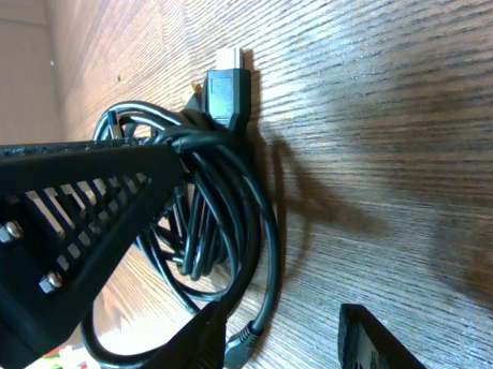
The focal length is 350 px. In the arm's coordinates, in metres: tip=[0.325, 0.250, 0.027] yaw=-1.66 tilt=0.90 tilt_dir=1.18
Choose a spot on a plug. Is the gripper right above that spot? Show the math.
Plug: pixel (228, 82)
Spot straight below the gripper: (376, 279)
Gap right in the picture ≈ -0.078 m
Gap up in the picture ≈ 0.071 m
Picture right, in the arm's axes = (cos(yaw), sin(yaw)) = (cos(-1.66), sin(-1.66)) = (-0.089, -0.996)
Picture up, in the arm's axes = (-sin(yaw), cos(yaw)) = (0.996, -0.089)
Move = gap right · picture right + gap up · picture up = -0.078 · (-0.089, -0.996) + 0.071 · (0.996, -0.089) = (0.078, 0.071) m
Goal = tip + move = (0.325, 0.250) + (0.078, 0.071) = (0.403, 0.321) m
Length of the move = √(0.078² + 0.071²) = 0.105 m
Lined up (within 0.02 m)? 0.105 ≥ 0.02, so no
